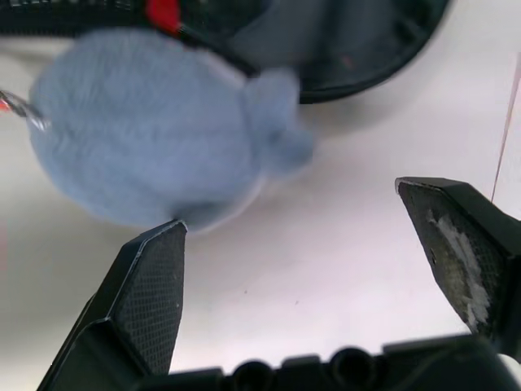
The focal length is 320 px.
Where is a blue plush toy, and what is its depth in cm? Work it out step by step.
Pixel: (155, 138)
Edge pixels: (141, 226), (192, 49)
Span in pixels = √((192 − 141)² + (226 − 49)²) = 184 px
Physical span ≈ 6.0 cm
Depth = focal length × physical span ÷ span in pixels = 320 × 6.0 ÷ 184 = 10.4 cm
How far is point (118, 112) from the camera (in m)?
0.093
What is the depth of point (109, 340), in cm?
6.1
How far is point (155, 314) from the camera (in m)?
0.075
